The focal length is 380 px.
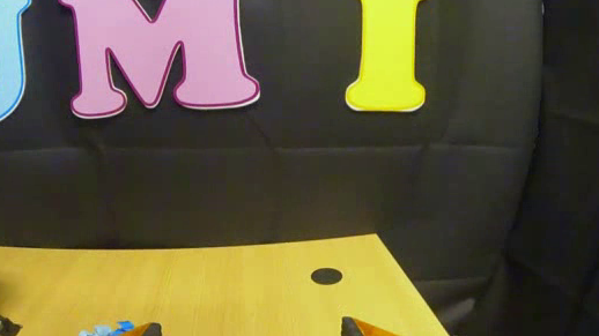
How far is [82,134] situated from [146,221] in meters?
0.232

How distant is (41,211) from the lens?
630 millimetres

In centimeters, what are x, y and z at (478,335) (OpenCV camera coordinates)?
(53.1, 53.0, 86.7)

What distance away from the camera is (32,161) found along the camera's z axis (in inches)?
23.17

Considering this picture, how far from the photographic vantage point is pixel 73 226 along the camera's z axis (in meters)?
0.656

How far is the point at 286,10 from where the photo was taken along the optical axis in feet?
1.874

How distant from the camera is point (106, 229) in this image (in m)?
0.673

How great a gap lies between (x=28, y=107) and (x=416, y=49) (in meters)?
0.740

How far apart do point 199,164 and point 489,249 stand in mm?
738

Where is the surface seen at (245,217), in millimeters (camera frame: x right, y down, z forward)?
(-103, 110, 708)

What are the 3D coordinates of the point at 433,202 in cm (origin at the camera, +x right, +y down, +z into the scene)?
(28.9, 8.2, 75.6)

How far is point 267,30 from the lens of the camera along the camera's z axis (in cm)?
57.9

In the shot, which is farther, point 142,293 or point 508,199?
point 508,199

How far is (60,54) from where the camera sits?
52.8 centimetres

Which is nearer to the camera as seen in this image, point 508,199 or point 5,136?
point 5,136

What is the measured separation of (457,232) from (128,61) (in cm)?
79.6

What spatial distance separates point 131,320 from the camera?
0.470 meters

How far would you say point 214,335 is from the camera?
1.503ft

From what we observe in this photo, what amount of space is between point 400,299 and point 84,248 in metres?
0.642

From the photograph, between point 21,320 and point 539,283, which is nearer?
point 21,320

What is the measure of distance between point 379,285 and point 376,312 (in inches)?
2.98
